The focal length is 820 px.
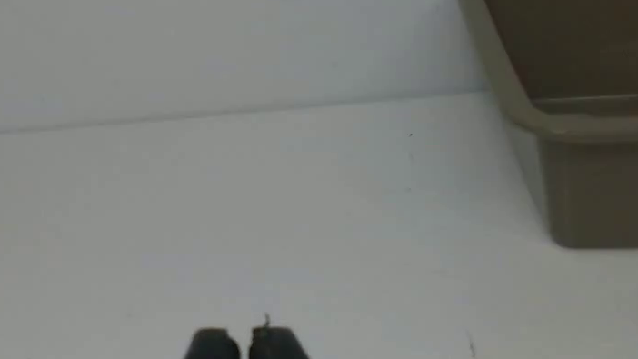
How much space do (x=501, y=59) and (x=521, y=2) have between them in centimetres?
11.8

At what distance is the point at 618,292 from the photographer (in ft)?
1.45

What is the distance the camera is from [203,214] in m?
0.51

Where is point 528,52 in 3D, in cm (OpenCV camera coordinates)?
(13.6, -8.3, 55.8)

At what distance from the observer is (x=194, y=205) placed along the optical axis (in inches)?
20.39

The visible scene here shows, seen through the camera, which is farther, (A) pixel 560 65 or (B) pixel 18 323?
(A) pixel 560 65

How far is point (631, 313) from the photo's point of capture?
42.8 cm

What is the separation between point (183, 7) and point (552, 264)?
28.4 centimetres

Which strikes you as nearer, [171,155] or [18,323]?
[18,323]

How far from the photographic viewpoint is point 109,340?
16.02 inches

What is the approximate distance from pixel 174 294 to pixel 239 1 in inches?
8.50

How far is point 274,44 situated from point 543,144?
9.17 inches

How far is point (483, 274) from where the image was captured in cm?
45.5

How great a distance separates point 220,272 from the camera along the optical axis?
457 millimetres

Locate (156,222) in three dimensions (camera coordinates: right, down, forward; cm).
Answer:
(-10.0, 2.7, 50.2)

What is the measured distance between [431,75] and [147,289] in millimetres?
270

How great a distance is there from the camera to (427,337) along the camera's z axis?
16.19 inches

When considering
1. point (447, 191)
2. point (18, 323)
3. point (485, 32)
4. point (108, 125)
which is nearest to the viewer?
point (18, 323)

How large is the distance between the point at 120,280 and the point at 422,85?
0.27m

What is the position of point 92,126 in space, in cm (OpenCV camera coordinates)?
(-17.2, -4.0, 60.9)

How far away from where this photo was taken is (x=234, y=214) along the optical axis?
19.96 inches

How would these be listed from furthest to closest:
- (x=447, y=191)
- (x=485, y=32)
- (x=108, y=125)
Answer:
(x=108, y=125) → (x=447, y=191) → (x=485, y=32)

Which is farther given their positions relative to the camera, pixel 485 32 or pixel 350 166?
pixel 350 166
